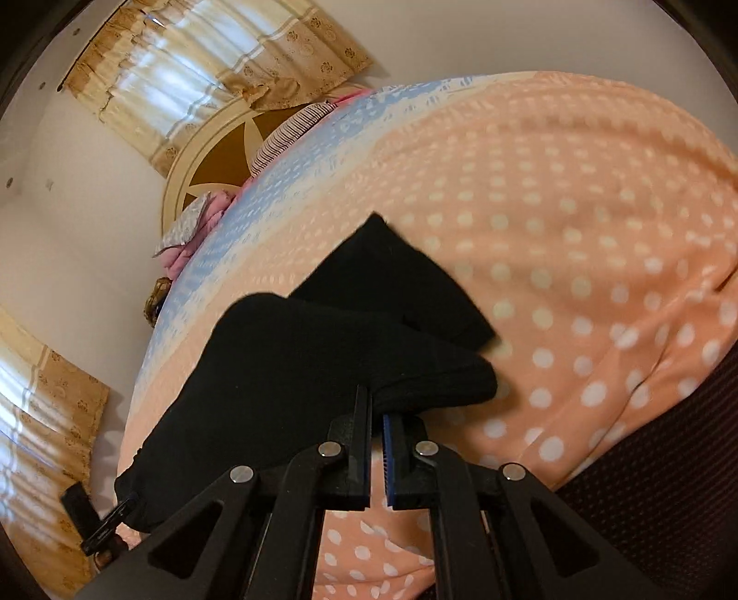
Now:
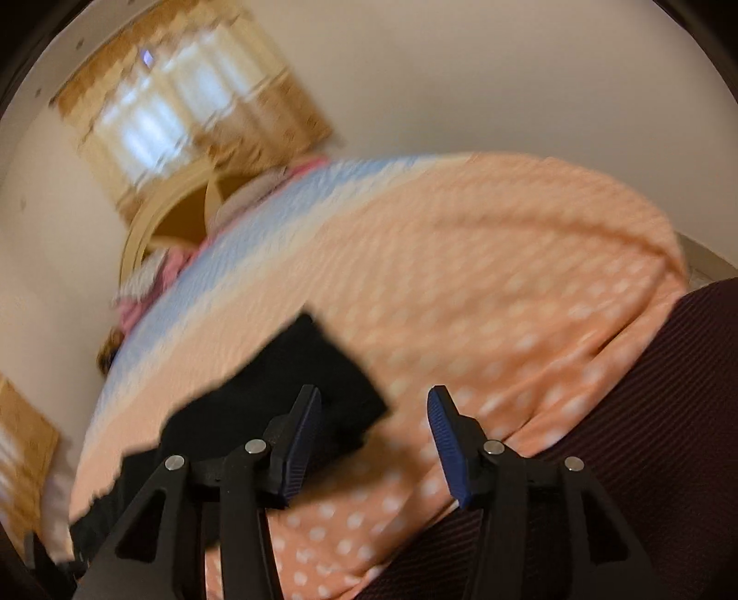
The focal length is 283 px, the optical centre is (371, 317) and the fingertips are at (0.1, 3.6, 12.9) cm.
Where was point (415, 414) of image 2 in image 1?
[527, 345]
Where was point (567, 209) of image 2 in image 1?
[665, 128]
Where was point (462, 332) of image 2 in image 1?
[578, 244]
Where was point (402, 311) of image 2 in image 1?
[499, 217]
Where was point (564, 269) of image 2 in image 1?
[674, 190]
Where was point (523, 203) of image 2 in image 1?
[616, 115]
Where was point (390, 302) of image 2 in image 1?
[482, 206]
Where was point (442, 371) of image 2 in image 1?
[559, 291]
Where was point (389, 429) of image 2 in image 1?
[495, 363]
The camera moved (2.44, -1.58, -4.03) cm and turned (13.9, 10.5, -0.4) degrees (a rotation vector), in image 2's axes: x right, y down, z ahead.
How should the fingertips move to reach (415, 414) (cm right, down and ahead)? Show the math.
Match in image 1: (527, 345)
Lens distortion: too large to triangulate
Estimated depth ≈ 16.3 cm
Right of the camera ≈ 2.7 cm
Down from the camera ≈ 5.9 cm
From the fingertips = (right, down, depth) - fingertips = (2.7, 5.9, 16.3) - (0.1, 3.6, 12.9) = (2.6, 2.3, 3.4) cm
Between the fingers? no
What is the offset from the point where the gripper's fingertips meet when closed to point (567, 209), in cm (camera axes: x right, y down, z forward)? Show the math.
Match in image 1: (665, 128)
Lens distortion: too large to triangulate
Estimated depth ≈ 19.7 cm
Right of the camera ≈ 17.6 cm
Down from the camera ≈ -9.8 cm
From the fingertips = (right, down, depth) - fingertips = (17.6, -9.8, 19.7) - (0.1, 3.6, 12.9) = (17.5, -13.4, 6.8) cm
Between the fingers? no
